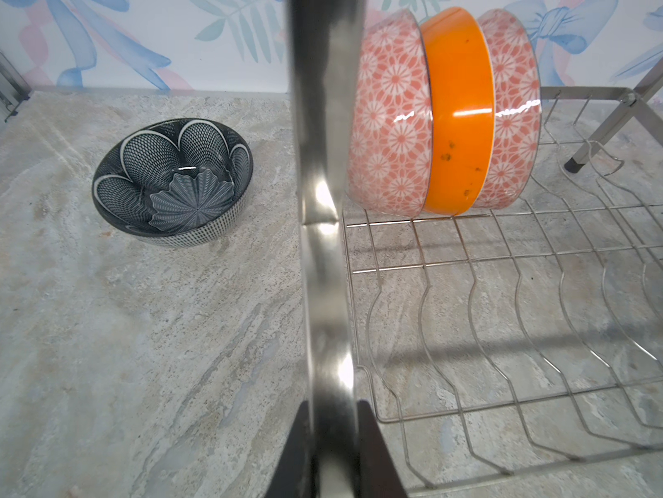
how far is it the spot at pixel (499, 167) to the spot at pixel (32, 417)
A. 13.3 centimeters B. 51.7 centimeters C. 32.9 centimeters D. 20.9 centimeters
C.
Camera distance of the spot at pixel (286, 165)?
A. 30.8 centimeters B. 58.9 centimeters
A.
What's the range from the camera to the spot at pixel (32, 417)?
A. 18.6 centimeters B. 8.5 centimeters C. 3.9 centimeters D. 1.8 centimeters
A.
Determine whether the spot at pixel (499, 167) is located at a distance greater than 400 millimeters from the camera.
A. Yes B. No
B.
